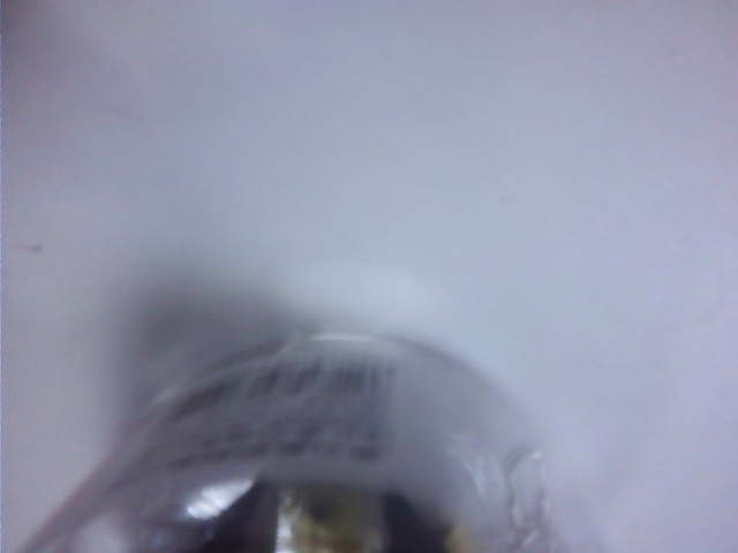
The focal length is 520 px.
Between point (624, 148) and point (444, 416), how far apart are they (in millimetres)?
59

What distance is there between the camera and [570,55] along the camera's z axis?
0.09 m

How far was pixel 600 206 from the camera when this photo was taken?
3.69 inches

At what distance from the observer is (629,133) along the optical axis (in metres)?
0.09

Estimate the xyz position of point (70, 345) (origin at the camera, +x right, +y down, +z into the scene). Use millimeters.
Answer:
(-60, 13, 102)

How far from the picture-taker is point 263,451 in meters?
0.10

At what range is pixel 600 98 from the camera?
9.0cm

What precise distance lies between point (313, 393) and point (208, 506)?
31mm

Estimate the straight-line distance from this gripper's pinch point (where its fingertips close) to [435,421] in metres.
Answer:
0.02

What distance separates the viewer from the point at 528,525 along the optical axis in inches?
4.26

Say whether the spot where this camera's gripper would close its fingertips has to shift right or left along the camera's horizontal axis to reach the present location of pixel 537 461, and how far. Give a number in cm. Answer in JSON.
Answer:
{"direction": "right", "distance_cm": 4.1}

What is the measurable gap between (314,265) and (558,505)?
7.0cm

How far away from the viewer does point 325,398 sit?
99mm

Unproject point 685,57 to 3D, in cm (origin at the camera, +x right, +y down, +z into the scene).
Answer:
(5.1, -3.7, 8.8)

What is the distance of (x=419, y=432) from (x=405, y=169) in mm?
50

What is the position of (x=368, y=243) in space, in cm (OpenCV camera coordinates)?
(-0.2, -0.6, 9.6)

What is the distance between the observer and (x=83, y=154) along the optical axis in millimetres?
94

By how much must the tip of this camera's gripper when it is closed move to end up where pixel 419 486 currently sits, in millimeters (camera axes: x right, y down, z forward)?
(17, 3, 9)

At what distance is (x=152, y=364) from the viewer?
0.10m

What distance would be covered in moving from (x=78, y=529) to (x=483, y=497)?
3.23 inches
